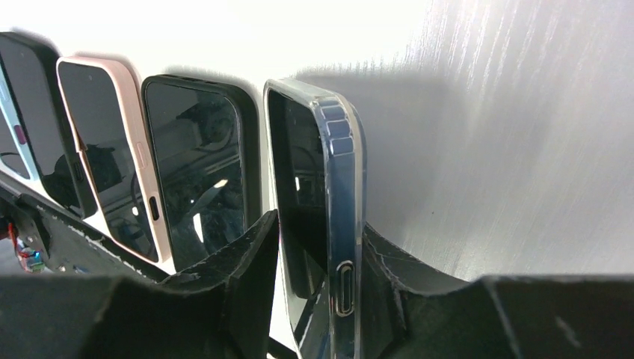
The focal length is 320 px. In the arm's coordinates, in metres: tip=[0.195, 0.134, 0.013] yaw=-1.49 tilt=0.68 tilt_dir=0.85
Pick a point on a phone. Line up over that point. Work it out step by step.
Phone: pixel (329, 134)
Going straight down, the gripper lands at: (311, 217)
Error right in the picture ≈ 0.023 m
Error up in the picture ≈ 0.049 m
Picture right, in the arm's axes = (cos(yaw), sin(yaw)) = (cos(-1.49), sin(-1.49)) = (0.081, -0.997)
Picture up, in the arm's axes = (-sin(yaw), cos(yaw)) = (0.997, 0.081)
Move = error right × picture right + error up × picture up = 0.023 × (0.081, -0.997) + 0.049 × (0.997, 0.081) = (0.051, -0.019) m
Target = tip + move = (0.195, 0.134) + (0.051, -0.019) = (0.246, 0.115) m
Length of the move = √(0.051² + (-0.019)²) = 0.054 m
Already lined up (within 0.02 m)? 0.054 ≥ 0.02, so no
